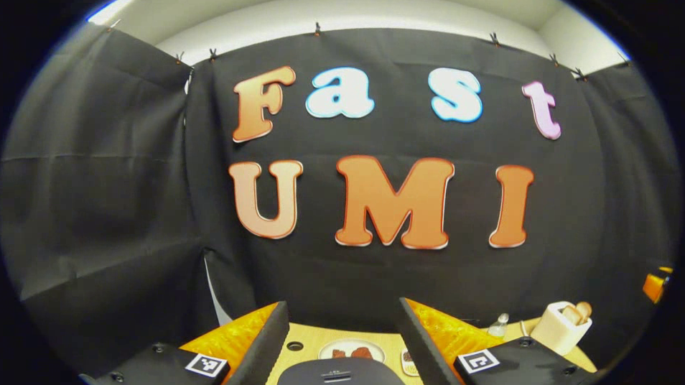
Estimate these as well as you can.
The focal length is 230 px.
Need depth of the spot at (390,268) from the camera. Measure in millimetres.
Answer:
~709 millimetres
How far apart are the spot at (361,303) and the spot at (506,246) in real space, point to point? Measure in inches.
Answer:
~22 inches
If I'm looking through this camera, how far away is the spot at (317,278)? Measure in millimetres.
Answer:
~775 millimetres
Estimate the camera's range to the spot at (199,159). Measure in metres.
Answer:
~0.87 metres
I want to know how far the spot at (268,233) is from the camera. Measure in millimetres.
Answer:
~818 millimetres
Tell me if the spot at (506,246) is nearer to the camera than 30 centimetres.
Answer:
no
